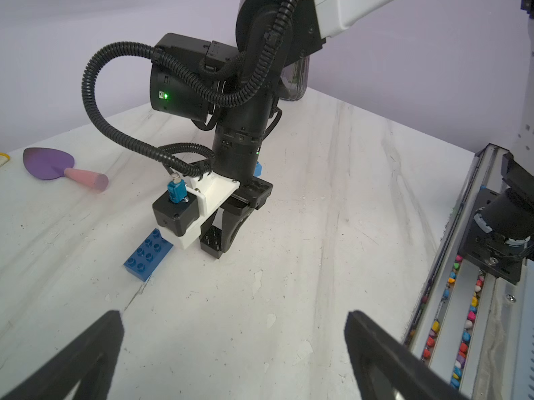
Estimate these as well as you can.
* **TCP to the blue lego brick located at column 144, row 260 along tool axis:** 7.0 in
* **the blue lego brick located at column 144, row 260 horizontal offset from tool tip:** Left by 5.1 in
